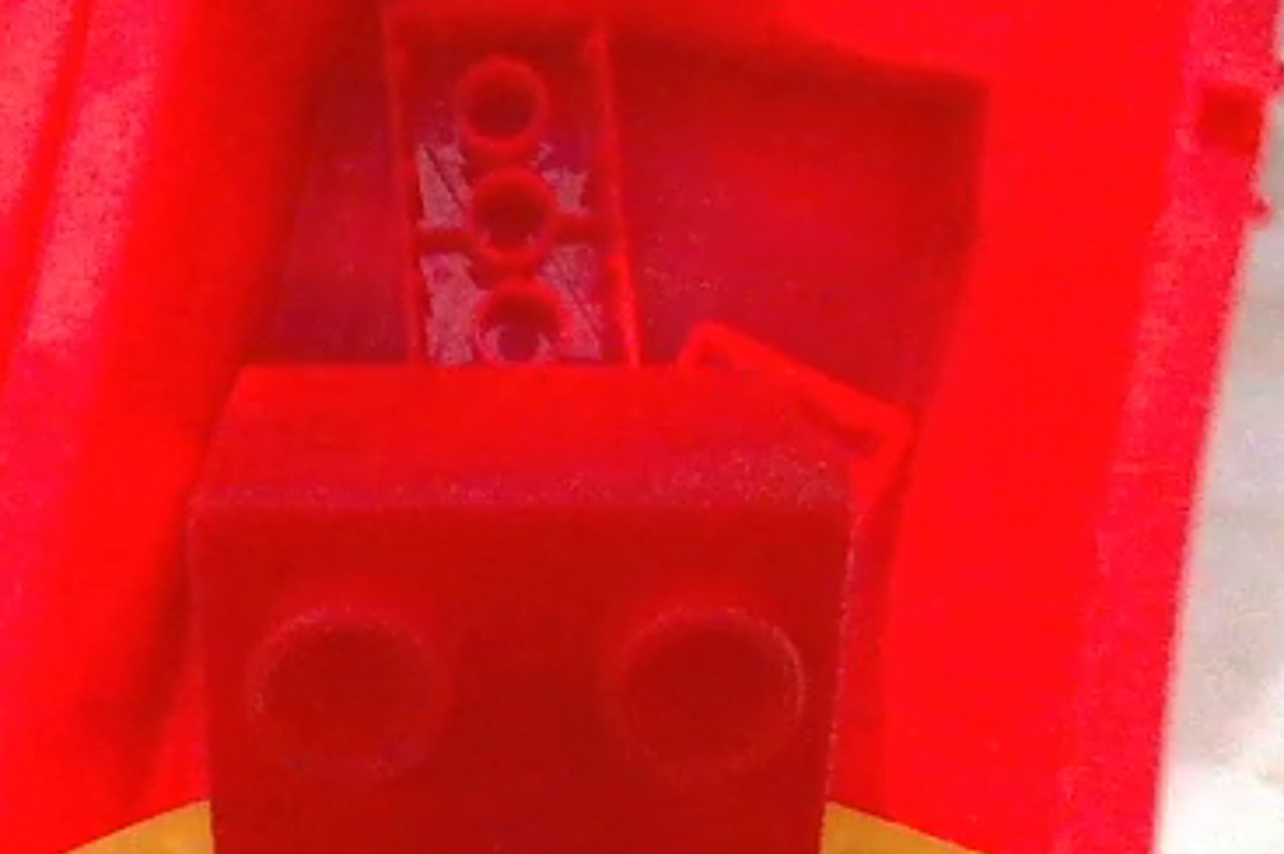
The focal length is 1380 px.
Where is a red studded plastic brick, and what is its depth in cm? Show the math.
Pixel: (512, 610)
Edge pixels: (215, 777), (823, 777)
Apparent size = 823 - 215 = 608 px
True size ≈ 3.0 cm
Distance = focal length · true size / apparent size = 1380 · 3.0 / 608 = 6.8 cm
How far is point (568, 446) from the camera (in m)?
0.068
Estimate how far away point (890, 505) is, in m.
0.193
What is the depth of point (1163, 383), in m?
0.135
